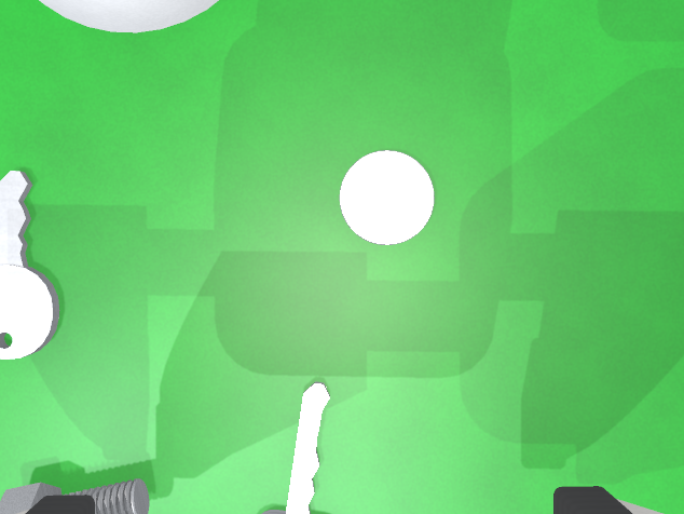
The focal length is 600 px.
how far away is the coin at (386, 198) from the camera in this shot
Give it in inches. 5.8 inches or so.
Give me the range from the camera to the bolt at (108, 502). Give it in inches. I'd say 5.5 inches.
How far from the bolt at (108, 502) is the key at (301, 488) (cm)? ~4.5 centimetres
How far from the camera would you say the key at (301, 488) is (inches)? It's about 5.8 inches away.
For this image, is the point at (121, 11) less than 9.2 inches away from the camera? yes
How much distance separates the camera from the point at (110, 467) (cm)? It's roughly 15.1 centimetres from the lens.
